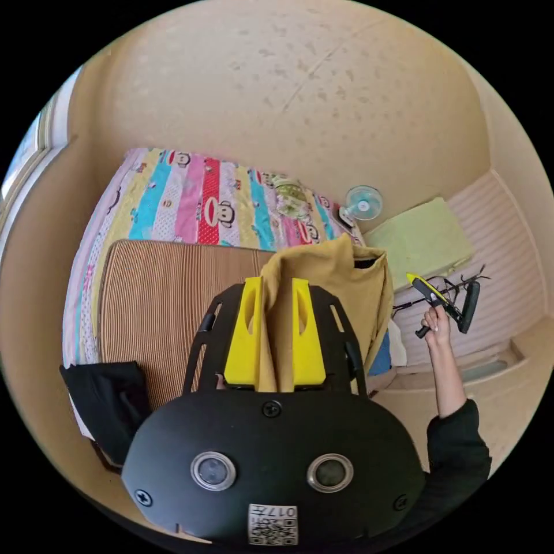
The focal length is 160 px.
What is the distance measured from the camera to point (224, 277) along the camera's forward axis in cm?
74.1

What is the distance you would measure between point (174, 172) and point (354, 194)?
1505 millimetres

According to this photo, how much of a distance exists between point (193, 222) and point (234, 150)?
740mm

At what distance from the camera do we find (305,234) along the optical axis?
119.6 centimetres

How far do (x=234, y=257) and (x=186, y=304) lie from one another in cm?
33.7

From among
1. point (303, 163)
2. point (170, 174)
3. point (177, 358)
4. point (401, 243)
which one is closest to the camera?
point (177, 358)

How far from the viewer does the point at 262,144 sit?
38.50 inches

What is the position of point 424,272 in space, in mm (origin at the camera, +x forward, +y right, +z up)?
(1699, 1964, 124)

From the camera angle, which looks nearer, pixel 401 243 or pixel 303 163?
pixel 303 163

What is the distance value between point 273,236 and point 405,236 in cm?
204.6

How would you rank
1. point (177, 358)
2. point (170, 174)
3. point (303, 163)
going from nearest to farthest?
point (177, 358) < point (170, 174) < point (303, 163)

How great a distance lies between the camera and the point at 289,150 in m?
1.056

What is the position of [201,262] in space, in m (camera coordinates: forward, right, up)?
(0.705, -0.370, 0.088)

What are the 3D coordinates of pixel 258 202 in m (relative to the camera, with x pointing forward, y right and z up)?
(1.055, -0.158, 0.558)

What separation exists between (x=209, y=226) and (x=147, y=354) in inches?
26.71

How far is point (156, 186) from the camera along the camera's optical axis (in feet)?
2.250

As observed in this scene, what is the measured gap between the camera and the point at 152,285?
1.813 ft

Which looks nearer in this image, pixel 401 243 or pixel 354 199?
pixel 354 199

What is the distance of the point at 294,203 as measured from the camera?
119.8 centimetres

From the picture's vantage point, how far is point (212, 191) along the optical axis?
0.884 meters

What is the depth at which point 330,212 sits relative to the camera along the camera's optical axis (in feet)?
5.053

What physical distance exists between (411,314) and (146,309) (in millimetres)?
3057
